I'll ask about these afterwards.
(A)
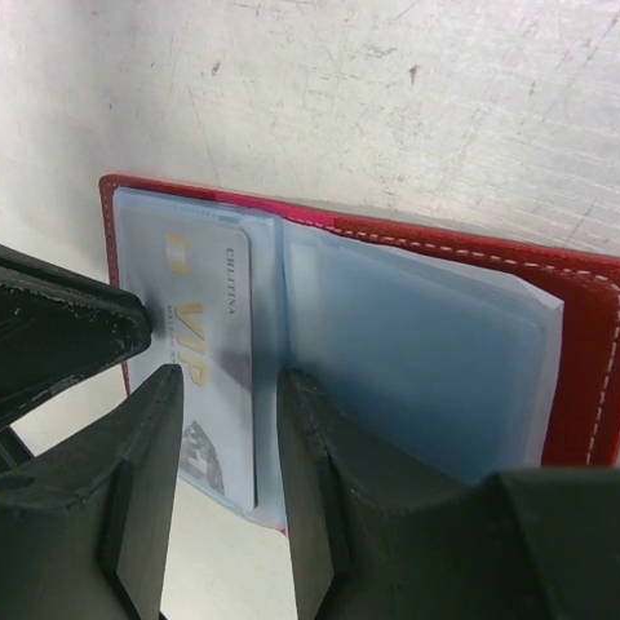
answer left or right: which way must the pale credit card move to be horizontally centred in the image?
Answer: right
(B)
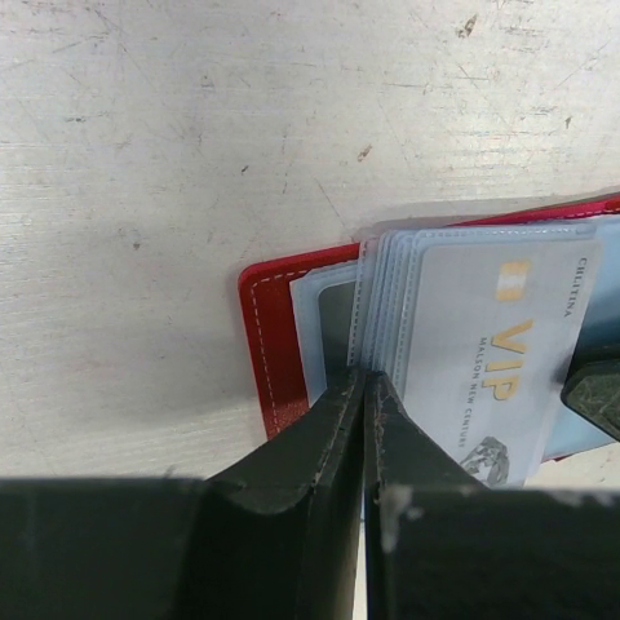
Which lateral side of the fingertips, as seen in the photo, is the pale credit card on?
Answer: right
